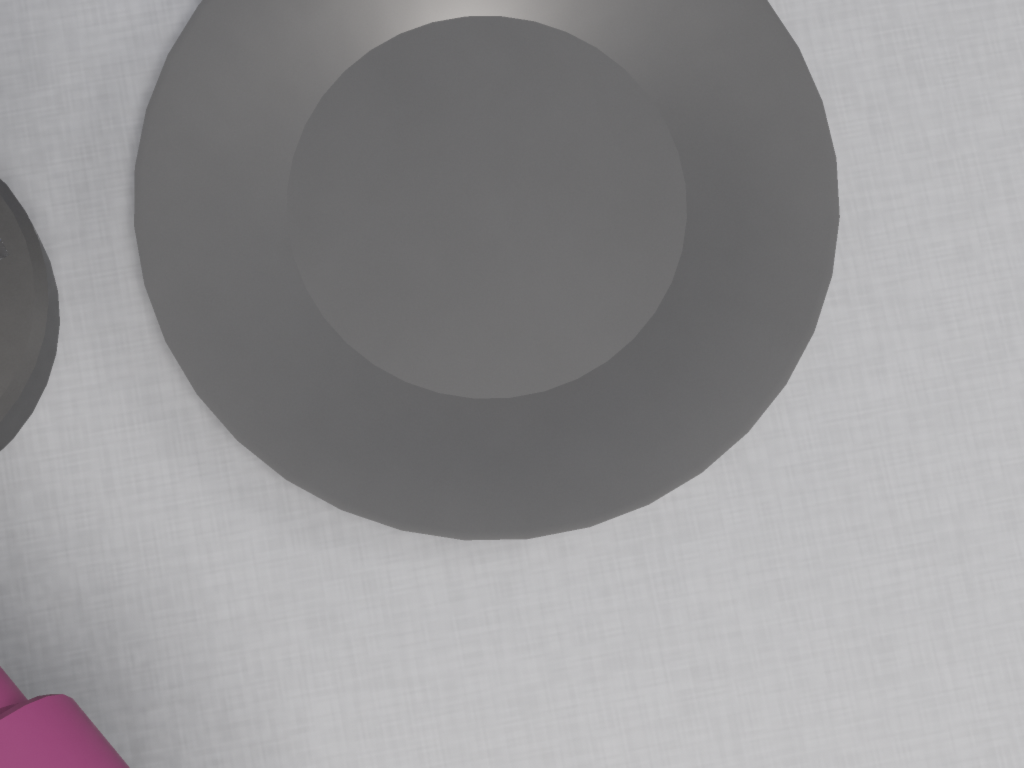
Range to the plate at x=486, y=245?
Roughly 87.2 centimeters from the viewpoint.

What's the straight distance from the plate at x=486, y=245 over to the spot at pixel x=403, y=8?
I'd say 9.3 centimeters.

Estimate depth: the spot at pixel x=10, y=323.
82.7 centimeters or so.

